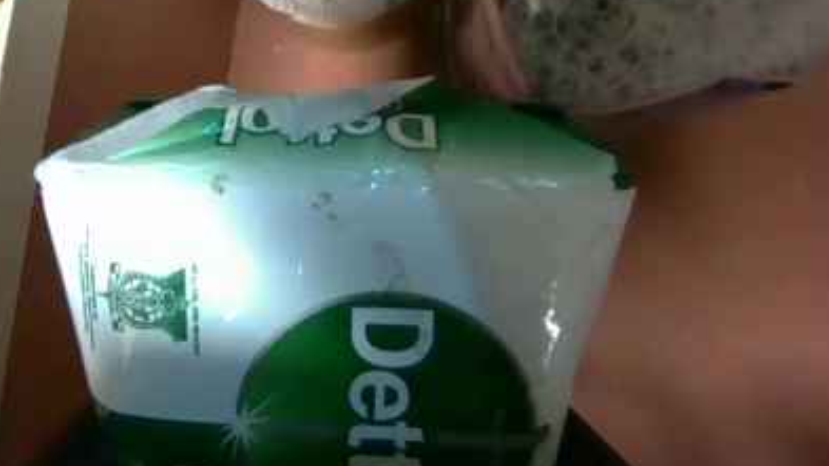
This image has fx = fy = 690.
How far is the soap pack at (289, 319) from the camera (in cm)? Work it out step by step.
True span ≈ 4.9 cm
Opposite edges: (72, 319), (591, 319)
Apparent span = 591 - 72 = 519 px
Distance = focal length * true span / apparent span = 690 * 4.9 / 519 = 6.5 cm
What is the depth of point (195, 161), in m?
0.06
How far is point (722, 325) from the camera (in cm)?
16.0
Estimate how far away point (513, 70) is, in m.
0.08
